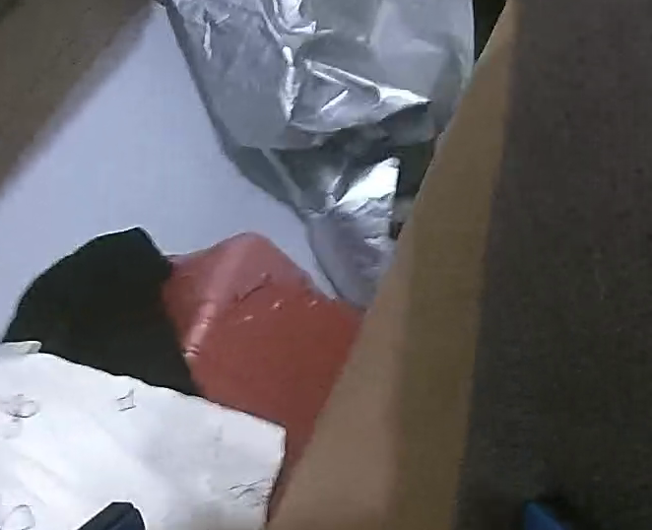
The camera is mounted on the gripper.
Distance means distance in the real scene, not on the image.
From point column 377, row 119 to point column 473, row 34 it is 20.2 centimeters.
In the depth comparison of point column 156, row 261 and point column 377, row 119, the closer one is point column 156, row 261.
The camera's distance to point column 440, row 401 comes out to 38.8 centimeters.
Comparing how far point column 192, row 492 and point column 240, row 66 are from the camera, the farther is point column 240, row 66.
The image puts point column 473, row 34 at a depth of 89.7 centimeters.
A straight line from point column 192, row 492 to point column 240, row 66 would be 55.6 centimeters long.
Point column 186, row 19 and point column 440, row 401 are 56.7 centimeters apart.
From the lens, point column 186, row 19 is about 77.9 centimeters away.
